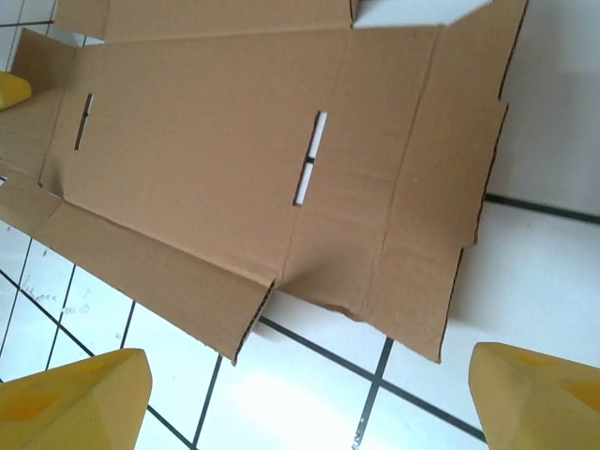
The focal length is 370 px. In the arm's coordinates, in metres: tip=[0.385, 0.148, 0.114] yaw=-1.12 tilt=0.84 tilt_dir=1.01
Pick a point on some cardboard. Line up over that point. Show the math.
Cardboard: pixel (172, 140)
Going straight down, the gripper lands at: (413, 338)
Offset right in the image ≈ -0.177 m
Offset up in the image ≈ 0.147 m
Image right, in the arm's axes = (cos(yaw), sin(yaw)) = (cos(-1.12), sin(-1.12)) = (0.436, -0.900)
Image up, in the arm's axes = (-sin(yaw), cos(yaw)) = (0.900, 0.436)
Move = offset right × image right + offset up × image up = -0.177 × (0.436, -0.900) + 0.147 × (0.900, 0.436) = (0.055, 0.223) m
Goal = tip + move = (0.385, 0.148) + (0.055, 0.223) = (0.440, 0.371) m
Length of the move = √(0.055² + 0.223²) = 0.230 m
Lined up before the move (within 0.02 m)? 0.230 ≥ 0.02, so no
